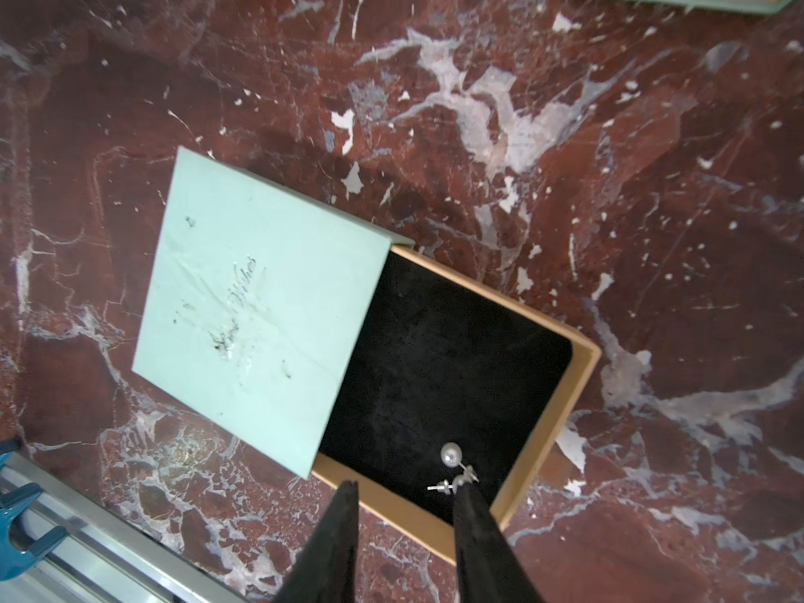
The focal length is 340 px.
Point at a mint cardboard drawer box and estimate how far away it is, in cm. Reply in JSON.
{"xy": [345, 353], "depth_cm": 12.0}
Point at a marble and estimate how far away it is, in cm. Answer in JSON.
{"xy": [643, 162], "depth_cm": 12.1}
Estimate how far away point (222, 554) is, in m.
0.19
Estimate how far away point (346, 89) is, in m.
0.15
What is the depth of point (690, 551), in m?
0.13
